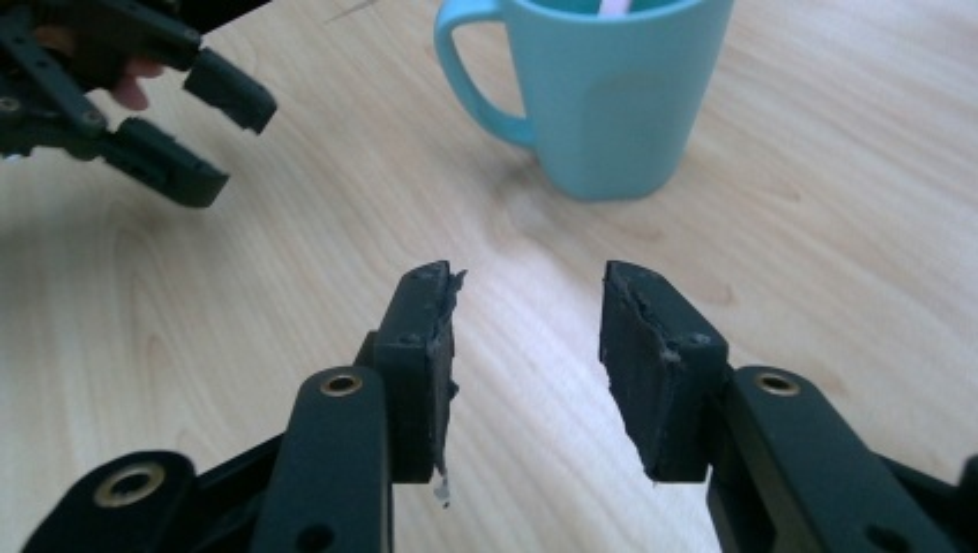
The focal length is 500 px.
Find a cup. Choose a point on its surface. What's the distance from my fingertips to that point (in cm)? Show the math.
Where the fingertips would meet: pixel (527, 305), depth ≈ 11.2 cm
Cup: pixel (612, 70), depth ≈ 17.9 cm
Ahead = object depth − fingertip depth = 17.9 − 11.2 = 6.7 cm
Right of the fingertips ≈ 3.6 cm
Down from the fingertips ≈ -8.0 cm
Straight-line distance = √(ahead² + right² + down²) = √(6.7² + 3.6² + (-8.0)²) = 11.0 cm
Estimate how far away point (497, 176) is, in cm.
26.7
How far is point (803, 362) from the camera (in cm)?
19.1
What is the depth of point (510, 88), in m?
0.302
